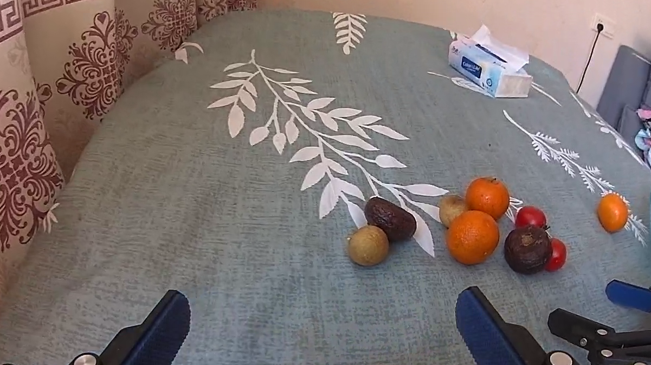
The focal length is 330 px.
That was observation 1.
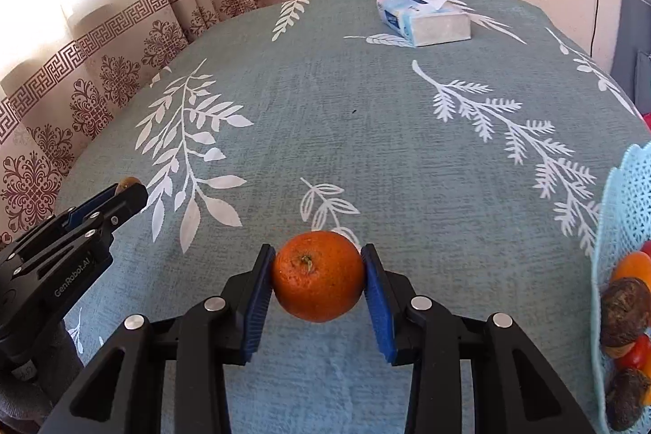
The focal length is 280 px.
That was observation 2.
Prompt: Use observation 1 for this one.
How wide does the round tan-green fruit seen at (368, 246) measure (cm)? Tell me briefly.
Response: The round tan-green fruit seen at (368, 246): about 2.7cm.

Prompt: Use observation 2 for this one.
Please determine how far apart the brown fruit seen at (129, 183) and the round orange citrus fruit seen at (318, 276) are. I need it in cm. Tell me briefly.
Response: It's about 15.6cm.

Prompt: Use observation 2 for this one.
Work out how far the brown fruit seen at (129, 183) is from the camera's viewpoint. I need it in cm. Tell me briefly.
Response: Somewhere near 16.6cm.

